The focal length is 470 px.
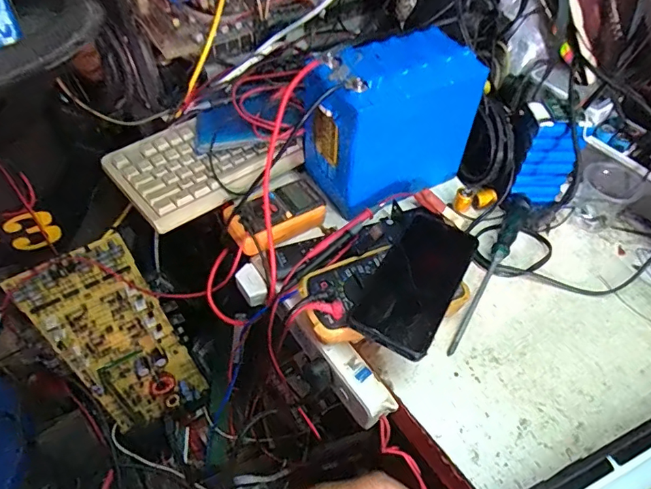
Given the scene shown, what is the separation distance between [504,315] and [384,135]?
0.775 feet

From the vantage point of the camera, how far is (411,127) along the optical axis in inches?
21.23

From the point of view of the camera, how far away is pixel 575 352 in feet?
1.58

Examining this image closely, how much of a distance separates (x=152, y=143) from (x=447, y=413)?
1.603ft

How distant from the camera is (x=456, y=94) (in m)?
0.53

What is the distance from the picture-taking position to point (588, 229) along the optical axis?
0.60 metres

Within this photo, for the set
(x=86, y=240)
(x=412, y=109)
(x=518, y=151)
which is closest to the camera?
(x=412, y=109)

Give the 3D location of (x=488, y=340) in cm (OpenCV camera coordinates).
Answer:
(16.9, 9.9, 48.7)

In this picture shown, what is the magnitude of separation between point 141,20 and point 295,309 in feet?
1.54

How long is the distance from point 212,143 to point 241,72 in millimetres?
138

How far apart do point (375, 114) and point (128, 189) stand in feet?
1.03

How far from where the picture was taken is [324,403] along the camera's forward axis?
2.676ft

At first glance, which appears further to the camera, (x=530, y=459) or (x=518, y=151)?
(x=518, y=151)

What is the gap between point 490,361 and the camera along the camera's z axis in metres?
0.47

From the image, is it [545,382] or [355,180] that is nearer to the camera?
[545,382]

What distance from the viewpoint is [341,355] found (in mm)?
472

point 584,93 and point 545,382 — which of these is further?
point 584,93

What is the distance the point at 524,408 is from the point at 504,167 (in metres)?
0.29

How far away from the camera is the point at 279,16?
749 mm

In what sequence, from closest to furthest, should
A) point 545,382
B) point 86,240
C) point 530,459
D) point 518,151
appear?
point 530,459
point 545,382
point 518,151
point 86,240

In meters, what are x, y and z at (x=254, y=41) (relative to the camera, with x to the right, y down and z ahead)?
(-0.111, -0.317, 0.745)

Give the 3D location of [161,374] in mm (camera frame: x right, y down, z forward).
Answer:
(-262, 207, 763)

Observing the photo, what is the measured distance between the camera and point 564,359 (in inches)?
18.73
